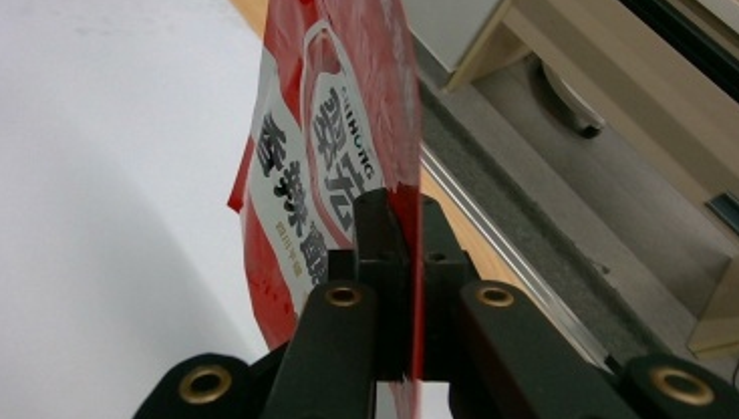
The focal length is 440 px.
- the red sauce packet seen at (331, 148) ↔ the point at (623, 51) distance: 131.1 cm
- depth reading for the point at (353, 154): 12.1 cm
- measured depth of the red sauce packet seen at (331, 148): 13.9 cm
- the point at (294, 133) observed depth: 16.9 cm
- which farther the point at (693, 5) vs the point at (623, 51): The point at (623, 51)
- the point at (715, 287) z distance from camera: 158.4 cm
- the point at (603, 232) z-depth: 152.3 cm
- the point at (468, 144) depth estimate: 151.5 cm
